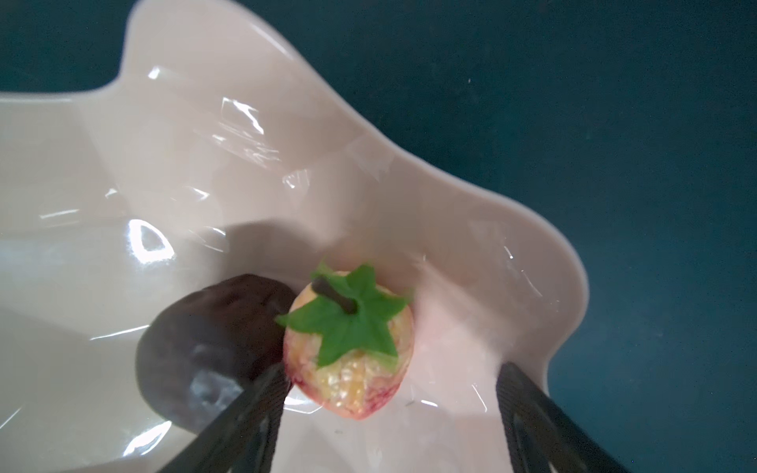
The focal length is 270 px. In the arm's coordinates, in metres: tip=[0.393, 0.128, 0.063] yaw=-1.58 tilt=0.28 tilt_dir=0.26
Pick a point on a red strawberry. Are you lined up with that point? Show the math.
Red strawberry: at (347, 359)
Where the gripper would land: (381, 384)
Error right in the image ≈ -0.010 m
Error up in the image ≈ 0.016 m
Image right, in the arm's axes = (cos(yaw), sin(yaw)) = (cos(-1.58), sin(-1.58)) = (-0.009, -1.000)
Image up, in the arm's axes = (-sin(yaw), cos(yaw)) = (1.000, -0.009)
Move = error right × image right + error up × image up = -0.010 × (-0.009, -1.000) + 0.016 × (1.000, -0.009) = (0.016, 0.010) m
Goal = tip + move = (0.393, 0.128) + (0.016, 0.010) = (0.409, 0.138) m
Distance to move = √(0.016² + 0.010²) = 0.019 m
Lined up (within 0.02 m)? 0.019 < 0.02, so yes
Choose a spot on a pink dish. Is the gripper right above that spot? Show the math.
Pink dish: at (164, 164)
Where the gripper would land: (381, 384)
Error right in the image ≈ -0.082 m
Error up in the image ≈ 0.072 m
Image right, in the arm's axes = (cos(yaw), sin(yaw)) = (cos(-1.58), sin(-1.58)) = (-0.009, -1.000)
Image up, in the arm's axes = (-sin(yaw), cos(yaw)) = (1.000, -0.009)
Move = error right × image right + error up × image up = -0.082 × (-0.009, -1.000) + 0.072 × (1.000, -0.009) = (0.073, 0.081) m
Goal = tip + move = (0.393, 0.128) + (0.073, 0.081) = (0.466, 0.209) m
Distance to move = √(0.073² + 0.081²) = 0.109 m
Lined up (within 0.02 m)? 0.109 ≥ 0.02, so no
